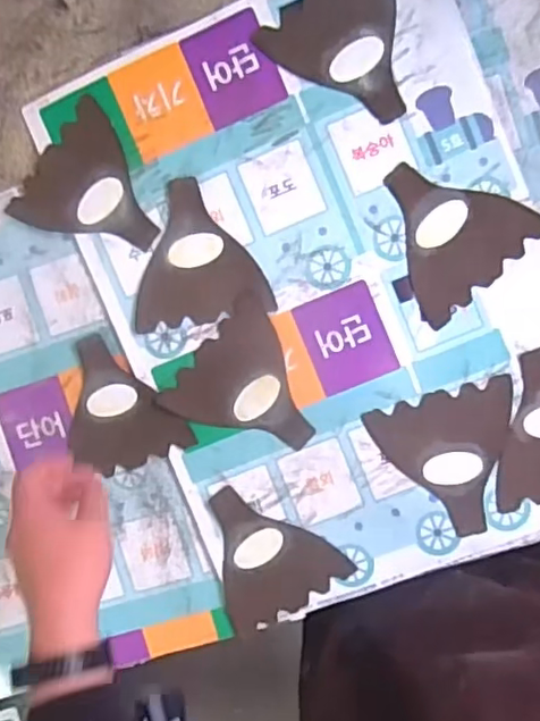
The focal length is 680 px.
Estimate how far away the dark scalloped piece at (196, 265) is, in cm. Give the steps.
Endpoints: (192, 177), (193, 324)
True size: about 13.0 cm
Size in the image = sqrt((193 - 192)^2 + (324 - 177)^2) = 147 px
Depth = focal length * true size / size in the image = 680 * 13.0 / 147 = 60.1 cm
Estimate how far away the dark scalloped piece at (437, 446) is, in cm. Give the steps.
Endpoints: (465, 384), (465, 537)
True size: about 13.2 cm
Size in the image = 537 - 384 = 153 px
Depth = focal length * true size / size in the image = 680 * 13.2 / 153 = 58.7 cm
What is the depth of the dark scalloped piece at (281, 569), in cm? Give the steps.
Endpoints: (221, 568), (357, 568)
True size: about 12.1 cm
Size in the image = 357 - 221 = 136 px
Depth = focal length * true size / size in the image = 680 * 12.1 / 136 = 60.5 cm
